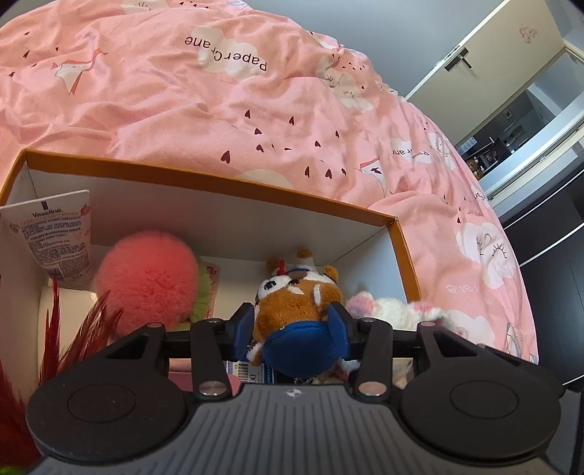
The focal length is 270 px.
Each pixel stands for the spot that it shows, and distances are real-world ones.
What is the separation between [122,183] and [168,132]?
135mm

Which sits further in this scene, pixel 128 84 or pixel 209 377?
pixel 128 84

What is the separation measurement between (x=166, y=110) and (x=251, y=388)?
1.037 feet

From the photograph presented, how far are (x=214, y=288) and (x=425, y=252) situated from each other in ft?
0.92

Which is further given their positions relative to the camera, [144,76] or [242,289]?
[144,76]

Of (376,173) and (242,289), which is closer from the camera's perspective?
(242,289)

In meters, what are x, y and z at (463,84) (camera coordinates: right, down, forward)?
(1.344, -1.249, 1.565)

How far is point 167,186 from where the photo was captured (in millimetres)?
152

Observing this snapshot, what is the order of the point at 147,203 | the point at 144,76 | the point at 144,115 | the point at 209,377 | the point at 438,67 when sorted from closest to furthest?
the point at 209,377 → the point at 147,203 → the point at 144,115 → the point at 144,76 → the point at 438,67

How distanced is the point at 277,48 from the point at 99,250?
1.731 ft

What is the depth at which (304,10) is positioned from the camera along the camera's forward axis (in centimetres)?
132.2

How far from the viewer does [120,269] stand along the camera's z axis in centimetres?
15.0

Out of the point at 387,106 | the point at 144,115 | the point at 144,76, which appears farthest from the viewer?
the point at 387,106

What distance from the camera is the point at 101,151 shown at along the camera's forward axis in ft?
0.68

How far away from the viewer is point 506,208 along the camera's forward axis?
1587 mm

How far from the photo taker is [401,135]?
2.286 feet

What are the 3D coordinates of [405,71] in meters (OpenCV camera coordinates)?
(0.852, -1.303, 1.638)

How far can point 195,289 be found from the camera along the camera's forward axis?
0.623ft

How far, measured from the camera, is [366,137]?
0.55 m

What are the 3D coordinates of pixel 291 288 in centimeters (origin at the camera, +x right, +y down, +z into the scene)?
(-0.1, 2.8, 16.8)

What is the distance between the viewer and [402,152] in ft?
2.10

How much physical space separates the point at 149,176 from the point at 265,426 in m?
0.14

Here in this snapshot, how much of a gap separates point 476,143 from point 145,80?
187.34 inches
